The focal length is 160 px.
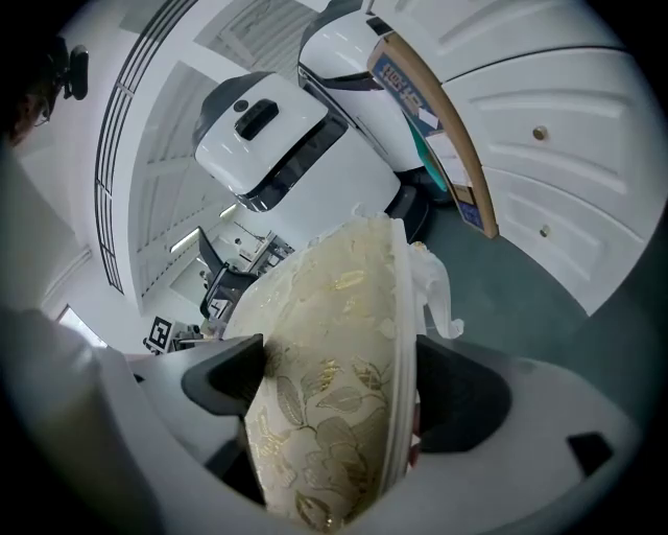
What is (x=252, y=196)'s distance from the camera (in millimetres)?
532

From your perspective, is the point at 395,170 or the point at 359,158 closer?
the point at 359,158

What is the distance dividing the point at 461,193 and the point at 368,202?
350 millimetres

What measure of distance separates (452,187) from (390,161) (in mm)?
383

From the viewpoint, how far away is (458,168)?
36.3cm

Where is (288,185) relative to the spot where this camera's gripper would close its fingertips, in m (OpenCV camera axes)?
(-0.163, -0.322, 0.412)

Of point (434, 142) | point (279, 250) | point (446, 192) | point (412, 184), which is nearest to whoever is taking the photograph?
point (434, 142)

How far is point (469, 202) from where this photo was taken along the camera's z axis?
0.436m

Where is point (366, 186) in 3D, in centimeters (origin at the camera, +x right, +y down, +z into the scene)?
(12.2, -29.7, 58.9)

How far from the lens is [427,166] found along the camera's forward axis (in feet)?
1.686

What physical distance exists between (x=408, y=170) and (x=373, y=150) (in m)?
0.224

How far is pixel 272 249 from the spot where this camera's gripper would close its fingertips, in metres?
1.710

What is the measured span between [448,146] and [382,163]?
326 mm

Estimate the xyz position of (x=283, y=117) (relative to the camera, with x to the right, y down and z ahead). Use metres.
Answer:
(-0.192, -0.518, 0.436)

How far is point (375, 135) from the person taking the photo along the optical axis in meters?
0.629

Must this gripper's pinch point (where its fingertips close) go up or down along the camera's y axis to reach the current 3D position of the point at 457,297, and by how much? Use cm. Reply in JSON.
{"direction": "down", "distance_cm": 7.6}

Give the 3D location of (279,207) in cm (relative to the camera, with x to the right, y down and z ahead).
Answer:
(-21.0, -19.7, 54.4)

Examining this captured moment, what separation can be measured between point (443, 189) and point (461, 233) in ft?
0.658

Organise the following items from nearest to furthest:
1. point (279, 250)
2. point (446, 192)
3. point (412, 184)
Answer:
point (446, 192) → point (412, 184) → point (279, 250)

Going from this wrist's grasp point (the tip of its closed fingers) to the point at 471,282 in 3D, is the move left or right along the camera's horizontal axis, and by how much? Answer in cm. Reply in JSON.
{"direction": "right", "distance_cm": 47.9}

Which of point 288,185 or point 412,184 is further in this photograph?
point 412,184

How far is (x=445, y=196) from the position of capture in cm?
60.9

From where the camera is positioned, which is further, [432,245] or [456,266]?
[432,245]

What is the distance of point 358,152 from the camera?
549 millimetres

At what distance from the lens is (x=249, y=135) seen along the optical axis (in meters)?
0.428

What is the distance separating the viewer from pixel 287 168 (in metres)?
0.499

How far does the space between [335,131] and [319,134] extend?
0.066 m
